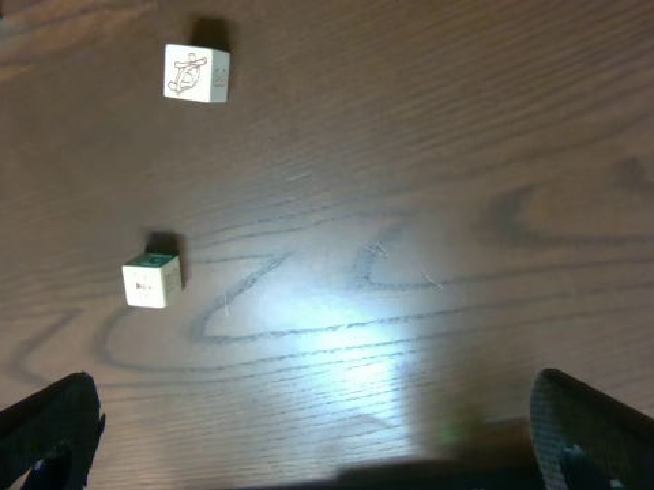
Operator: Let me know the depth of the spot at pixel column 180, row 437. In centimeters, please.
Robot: 38.2 centimeters.
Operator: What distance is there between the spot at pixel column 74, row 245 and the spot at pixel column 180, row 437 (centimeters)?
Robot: 18.8 centimeters.
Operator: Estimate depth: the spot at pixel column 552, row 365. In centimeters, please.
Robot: 30.5 centimeters.
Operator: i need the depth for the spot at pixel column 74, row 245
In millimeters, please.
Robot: 339 millimeters.
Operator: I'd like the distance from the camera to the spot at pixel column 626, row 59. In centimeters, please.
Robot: 24.3 centimeters.
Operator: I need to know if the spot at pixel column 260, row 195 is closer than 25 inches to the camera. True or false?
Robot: True.
